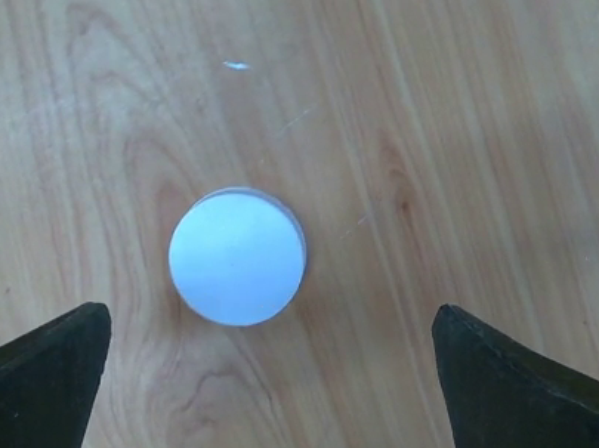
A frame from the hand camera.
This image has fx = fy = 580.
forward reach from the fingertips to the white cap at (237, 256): 22mm
